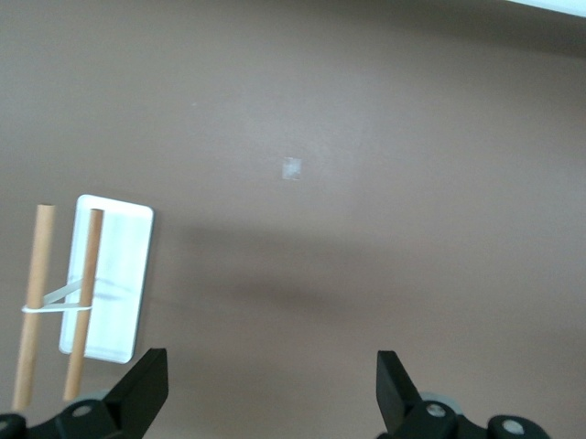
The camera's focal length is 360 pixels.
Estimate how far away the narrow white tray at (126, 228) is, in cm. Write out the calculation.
Real size ≈ 24.3 cm
Opposite edges: (94, 358), (116, 200)
Size in the image = √((116 − 94)² + (358 − 200)²) = 160 px
Distance = focal length × real size / size in the image = 360 × 24.3 / 160 = 54.7 cm
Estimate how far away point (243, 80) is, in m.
0.50
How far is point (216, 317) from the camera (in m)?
0.54
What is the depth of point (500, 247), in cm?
52.8
